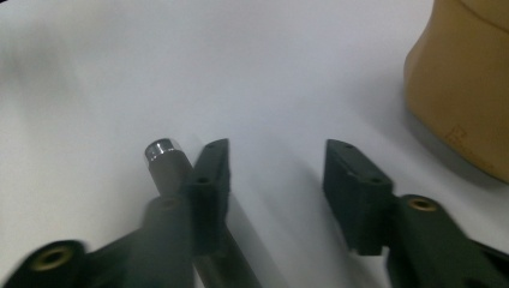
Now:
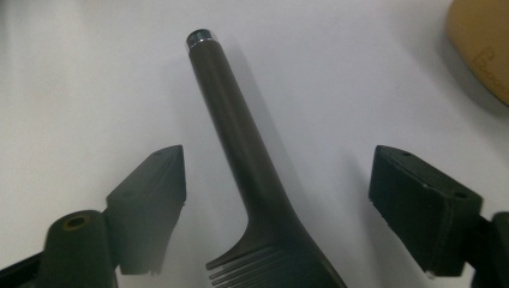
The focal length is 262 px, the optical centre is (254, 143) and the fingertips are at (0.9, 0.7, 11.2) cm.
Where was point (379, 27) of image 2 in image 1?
[342, 106]
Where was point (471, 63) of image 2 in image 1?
[443, 138]
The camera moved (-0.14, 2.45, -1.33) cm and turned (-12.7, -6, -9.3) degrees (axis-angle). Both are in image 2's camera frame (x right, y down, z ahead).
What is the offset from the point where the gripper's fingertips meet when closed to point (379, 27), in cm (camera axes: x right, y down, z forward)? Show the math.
Same point in image 1: (342, 106)
Lens distortion: small, but there's too little parallax to triangulate reliably
Estimated depth ≈ 14.2 cm
Right of the camera ≈ 6.9 cm
Down from the camera ≈ -6.4 cm
Offset = (right, down, depth) - fingertips = (6.9, -6.4, 14.2) - (0.9, 0.7, 11.2) = (6.0, -7.1, 3.0) cm
Between the fingers? no
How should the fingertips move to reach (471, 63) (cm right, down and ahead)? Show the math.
Same point in image 1: (443, 138)
Lens distortion: small
With the camera's turn undone = (443, 138) rotated by (12.7, 6, 9.3) degrees = (495, 113)
Parallax in y = 113 - 63 = 50 px
Pixels from centre = 113 - 143 = -30 px
Depth = (focal length * move down - pixels from centre * move ahead) / parallax = (262 * 2.45 - (-30) * (-1.33)) / 50 = (641.9 - 39.9) / 50 = 602 / 50 = 12.0 cm
Right of the camera ≈ 10.1 cm
Down from the camera ≈ -3.7 cm
Offset = (right, down, depth) - fingertips = (10.1, -3.7, 12.0) - (0.9, 0.7, 11.2) = (9.2, -4.4, 0.8) cm
Between the fingers? no
